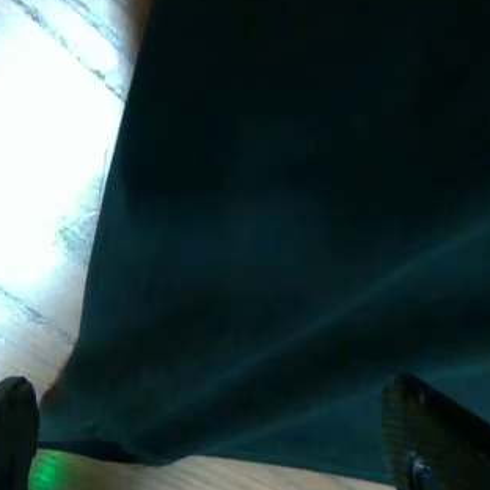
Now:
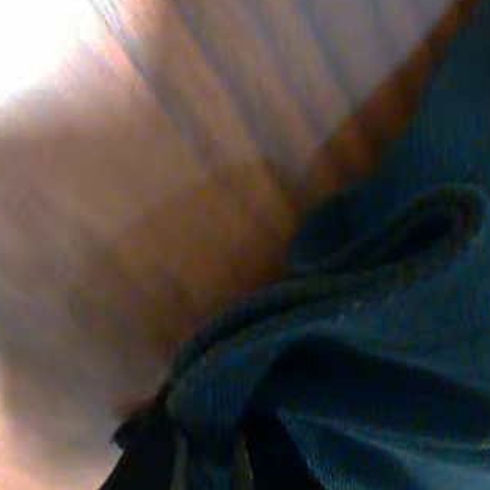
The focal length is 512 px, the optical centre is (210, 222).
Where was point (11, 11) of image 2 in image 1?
[16, 51]
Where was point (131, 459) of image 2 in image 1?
on the gripper
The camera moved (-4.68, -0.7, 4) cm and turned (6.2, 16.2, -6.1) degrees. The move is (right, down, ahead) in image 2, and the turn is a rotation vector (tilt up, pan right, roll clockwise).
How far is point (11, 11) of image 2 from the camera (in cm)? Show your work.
Same point in image 1: (16, 51)
Lens distortion: small
With the camera's turn undone = (16, 51) rotated by (-6.2, -16.2, 6.1) degrees = (-143, 59)
Parallax in x = -143 − 11 = -154 px
Pixels from centre = -143 − 210 = -353 px
Depth = (focal length × move right − pixels from centre × move ahead) ÷ parallax = (512 × (-4.68) − (-353) × 4) ÷ (-154) = (-2396.16 − (-1412)) ÷ (-154) = -984.16 ÷ (-154) = 6.4 cm
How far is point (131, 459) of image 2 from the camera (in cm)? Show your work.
Same point in image 1: it moves with the camera, so can't triangulate
Depth ≈ 6.4 cm
